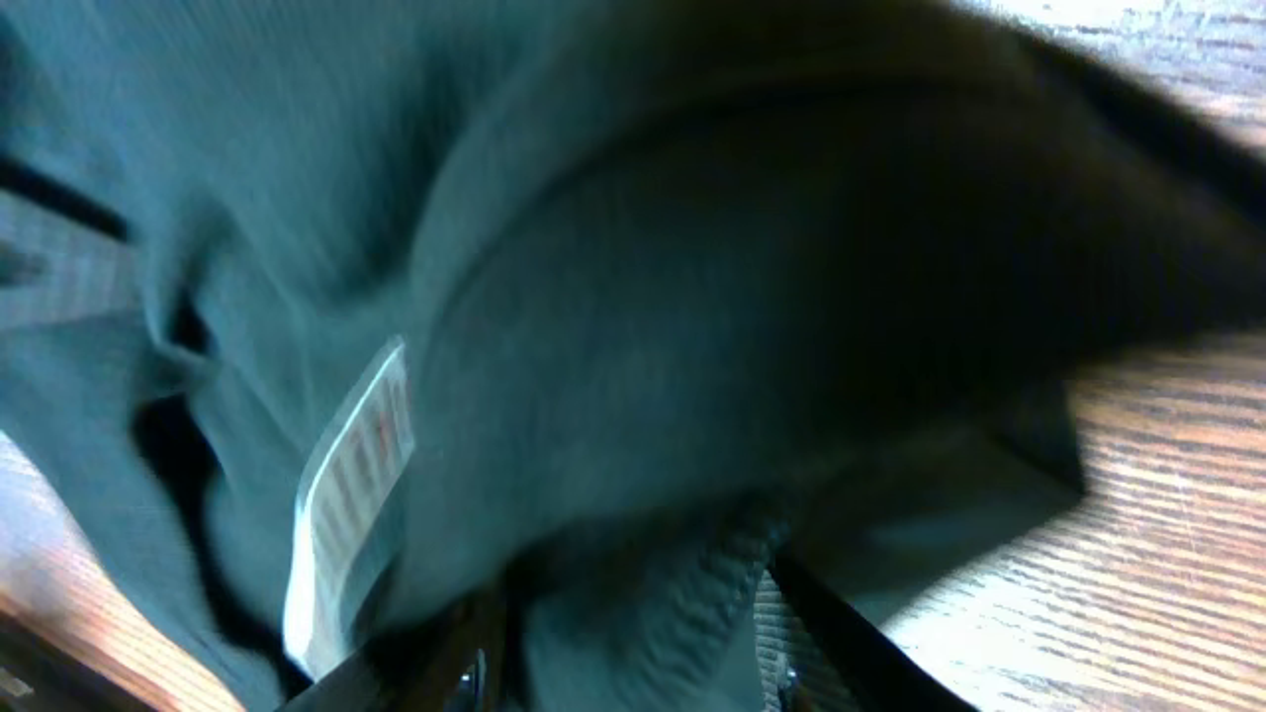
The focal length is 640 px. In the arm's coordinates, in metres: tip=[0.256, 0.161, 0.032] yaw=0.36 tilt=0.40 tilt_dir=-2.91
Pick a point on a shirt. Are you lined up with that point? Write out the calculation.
Shirt: at (794, 297)
Going straight down, the gripper lands at: (683, 495)
Offset right in the picture ≈ 0.015 m
Offset up in the picture ≈ 0.036 m
Picture right, in the arm's axes = (cos(yaw), sin(yaw)) = (cos(0.36), sin(0.36)) = (0.936, 0.352)
Picture up, in the arm's axes = (-sin(yaw), cos(yaw)) = (-0.352, 0.936)
Move = offset right * picture right + offset up * picture up = 0.015 * (0.936, 0.352) + 0.036 * (-0.352, 0.936) = (0.001, 0.039) m
Target = tip + move = (0.256, 0.161) + (0.001, 0.039) = (0.257, 0.200) m
Length of the move = sqrt(0.001^2 + 0.039^2) = 0.039 m
Lined up (within 0.02 m)? 0.039 >= 0.02, so no
